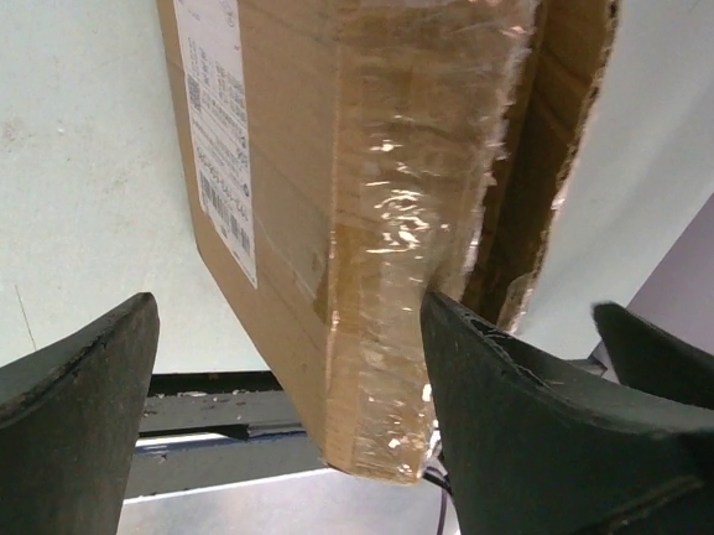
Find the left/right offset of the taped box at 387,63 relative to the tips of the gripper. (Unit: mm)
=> Right: 23 mm.
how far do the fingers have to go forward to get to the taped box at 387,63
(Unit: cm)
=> 2.7 cm.
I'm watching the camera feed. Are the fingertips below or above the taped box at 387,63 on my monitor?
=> Below.
